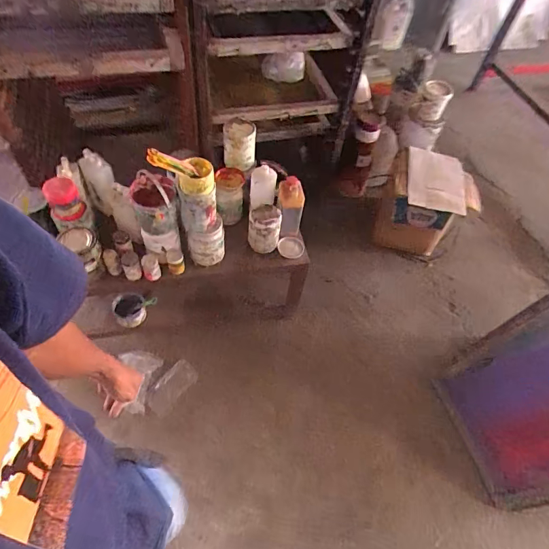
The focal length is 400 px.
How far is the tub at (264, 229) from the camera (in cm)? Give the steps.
Endpoints: (266, 204), (262, 254)
Actual size ≈ 16.6 cm
Size in pixels = √((266 − 262)² + (254 − 204)²) = 50 px
Distance = focal length × actual size / size in pixels = 400 × 16.6 / 50 = 132.8 cm
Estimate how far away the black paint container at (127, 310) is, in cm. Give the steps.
Endpoints: (129, 292), (129, 328)
Actual size ≈ 12.7 cm
Size in pixels = 328 − 292 = 36 px
Distance = focal length × actual size / size in pixels = 400 × 12.7 / 36 = 141.1 cm
